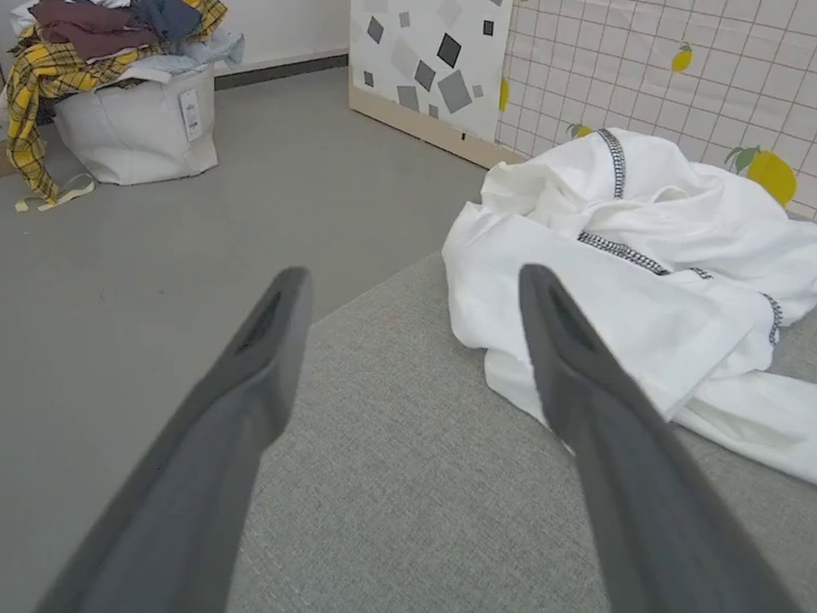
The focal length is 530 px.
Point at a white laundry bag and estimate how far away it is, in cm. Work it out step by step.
Pixel: (133, 128)
Endpoints: (69, 148), (213, 117)
Size in the image = √((213 - 69)² + (148 - 117)²) = 147 px
Real size ≈ 33.0 cm
Depth = focal length × real size / size in the image = 530 × 33.0 / 147 = 119.0 cm
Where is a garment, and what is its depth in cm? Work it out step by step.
Pixel: (100, 28)
Endpoints: (88, 60), (97, 6)
Size in the image = √((97 - 88)² + (60 - 6)²) = 55 px
Real size ≈ 10.3 cm
Depth = focal length × real size / size in the image = 530 × 10.3 / 55 = 99.3 cm
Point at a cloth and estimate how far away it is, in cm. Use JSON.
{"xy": [686, 263], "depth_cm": 29.8}
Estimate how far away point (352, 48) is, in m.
1.538
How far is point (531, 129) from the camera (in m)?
1.208
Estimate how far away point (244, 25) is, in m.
1.717
